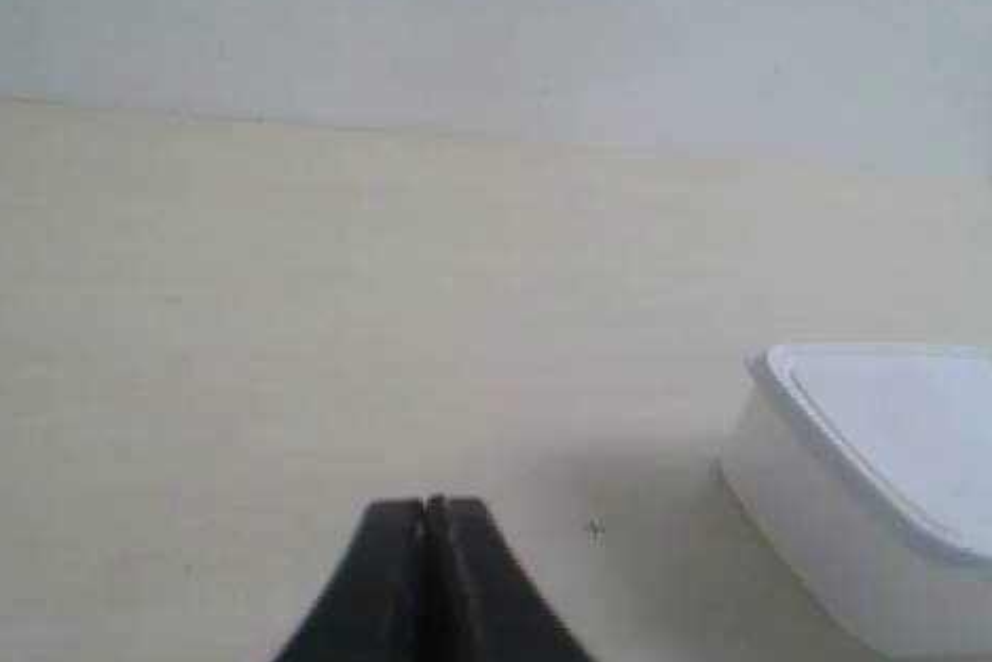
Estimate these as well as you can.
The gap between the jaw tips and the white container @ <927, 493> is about 350 millimeters.
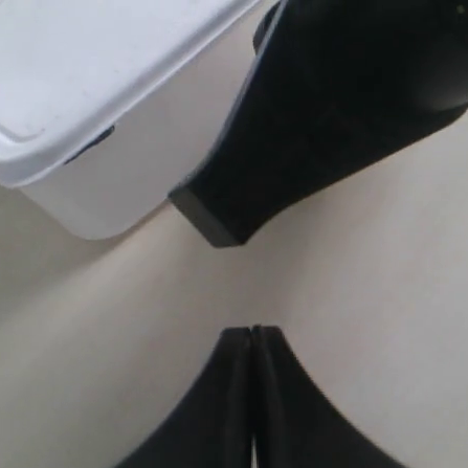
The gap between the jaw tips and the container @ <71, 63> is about 147 millimeters.
